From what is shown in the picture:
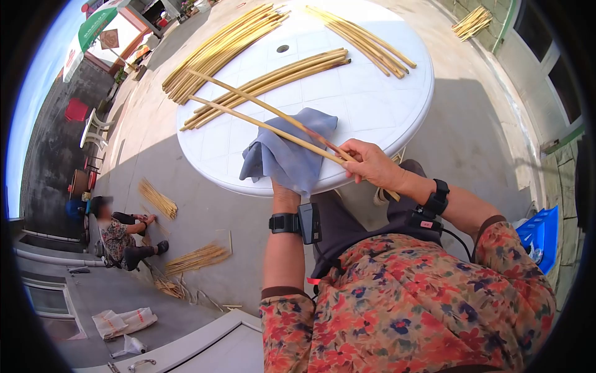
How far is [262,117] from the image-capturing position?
1.502 ft

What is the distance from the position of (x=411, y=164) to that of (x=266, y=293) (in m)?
0.56

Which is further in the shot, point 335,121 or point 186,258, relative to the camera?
point 186,258

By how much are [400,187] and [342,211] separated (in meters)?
0.35

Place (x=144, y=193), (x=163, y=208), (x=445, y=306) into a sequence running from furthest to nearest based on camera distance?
(x=144, y=193), (x=163, y=208), (x=445, y=306)

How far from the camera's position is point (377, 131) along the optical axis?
0.37 m

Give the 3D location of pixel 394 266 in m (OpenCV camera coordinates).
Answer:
(0.153, 0.129, 0.255)

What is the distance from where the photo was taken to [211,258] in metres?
1.24

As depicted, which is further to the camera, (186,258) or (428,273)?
(186,258)

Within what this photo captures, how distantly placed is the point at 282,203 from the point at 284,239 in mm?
67

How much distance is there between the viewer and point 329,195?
0.66 metres

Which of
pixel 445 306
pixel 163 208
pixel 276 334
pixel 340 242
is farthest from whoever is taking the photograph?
pixel 163 208

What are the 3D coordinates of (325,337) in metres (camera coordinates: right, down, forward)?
(0.035, 0.194, 0.185)

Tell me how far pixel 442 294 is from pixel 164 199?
197.4cm

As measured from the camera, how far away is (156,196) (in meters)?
1.53

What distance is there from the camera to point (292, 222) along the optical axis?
1.117 ft

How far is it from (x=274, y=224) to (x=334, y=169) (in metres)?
0.16

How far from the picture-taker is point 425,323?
0.401ft

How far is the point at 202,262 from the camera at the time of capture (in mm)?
1266

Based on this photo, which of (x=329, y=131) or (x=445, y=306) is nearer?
(x=445, y=306)

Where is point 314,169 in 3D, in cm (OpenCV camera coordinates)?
(3.1, -2.9, 37.2)

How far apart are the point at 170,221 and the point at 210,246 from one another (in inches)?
22.33

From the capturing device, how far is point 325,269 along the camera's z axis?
47.5cm
